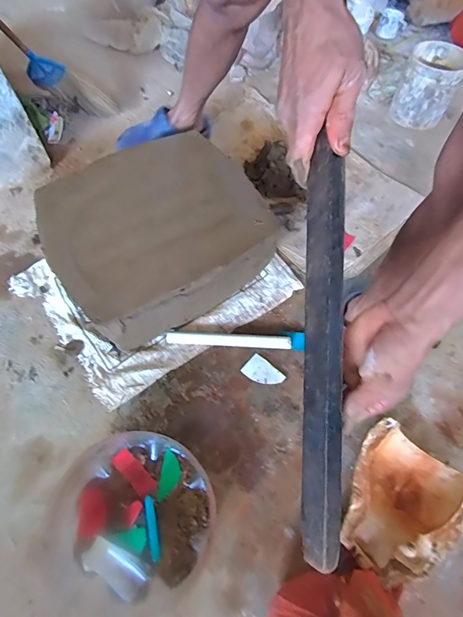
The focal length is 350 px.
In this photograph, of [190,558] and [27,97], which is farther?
[27,97]

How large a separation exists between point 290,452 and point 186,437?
19.9cm

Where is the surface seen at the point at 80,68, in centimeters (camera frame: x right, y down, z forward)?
(-51.3, -81.5, 119.1)

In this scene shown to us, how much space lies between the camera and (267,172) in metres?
0.95

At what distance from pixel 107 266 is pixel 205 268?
17.4cm

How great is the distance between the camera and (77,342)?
0.76 m

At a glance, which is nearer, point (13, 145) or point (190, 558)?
point (190, 558)

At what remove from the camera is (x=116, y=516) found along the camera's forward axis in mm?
582

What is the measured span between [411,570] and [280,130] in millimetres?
1122

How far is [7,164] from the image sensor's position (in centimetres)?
92.8

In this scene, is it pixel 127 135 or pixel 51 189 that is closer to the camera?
pixel 51 189

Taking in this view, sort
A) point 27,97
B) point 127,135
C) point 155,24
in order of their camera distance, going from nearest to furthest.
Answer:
point 127,135
point 27,97
point 155,24

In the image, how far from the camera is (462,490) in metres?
0.57

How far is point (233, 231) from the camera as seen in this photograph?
0.69 metres

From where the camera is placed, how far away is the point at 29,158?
0.95 meters

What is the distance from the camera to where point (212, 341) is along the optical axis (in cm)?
76.5

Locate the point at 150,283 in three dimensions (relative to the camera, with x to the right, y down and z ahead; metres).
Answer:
(-0.143, -0.043, 0.618)

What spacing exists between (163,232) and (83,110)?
0.74 m

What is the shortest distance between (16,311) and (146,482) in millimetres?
484

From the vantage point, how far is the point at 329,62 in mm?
299

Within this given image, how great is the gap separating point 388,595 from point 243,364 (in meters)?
0.43

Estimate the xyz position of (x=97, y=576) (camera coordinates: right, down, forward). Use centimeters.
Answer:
(-20.9, 41.8, 54.8)

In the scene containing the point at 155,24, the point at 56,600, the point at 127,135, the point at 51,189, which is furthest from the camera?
the point at 155,24
